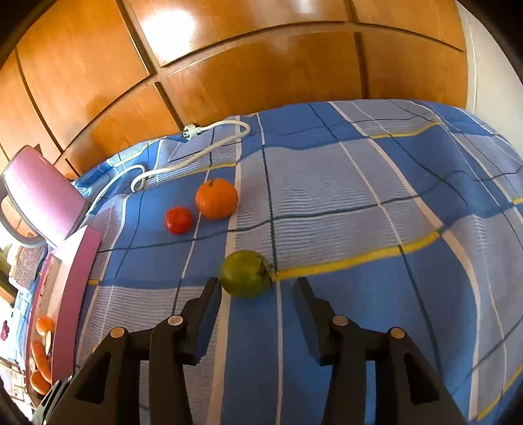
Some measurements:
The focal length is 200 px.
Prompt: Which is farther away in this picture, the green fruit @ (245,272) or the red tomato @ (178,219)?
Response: The red tomato.

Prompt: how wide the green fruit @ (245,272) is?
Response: Approximately 34 mm.

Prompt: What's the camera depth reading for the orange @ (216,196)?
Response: Approximately 172 mm.

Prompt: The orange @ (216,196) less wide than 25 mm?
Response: No.

